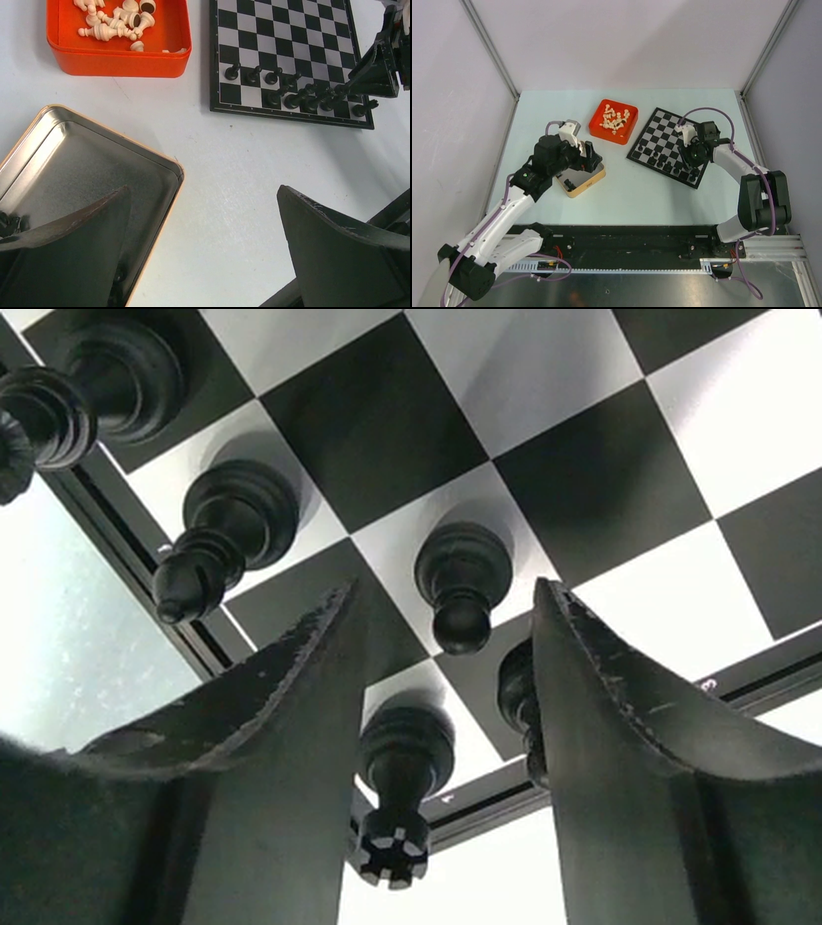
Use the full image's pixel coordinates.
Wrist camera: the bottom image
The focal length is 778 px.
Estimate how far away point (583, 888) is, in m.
0.091
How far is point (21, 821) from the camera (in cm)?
3.7
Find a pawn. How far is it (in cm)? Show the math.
Location: (462, 583)
Edges: (414, 565), (500, 603)
Apparent size = √((500 - 414)² + (603 - 565)²) = 94 px
Real size ≈ 1.9 cm
Depth = focal length × real size / apparent size = 778 × 1.9 / 94 = 15.7 cm
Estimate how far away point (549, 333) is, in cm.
15.3
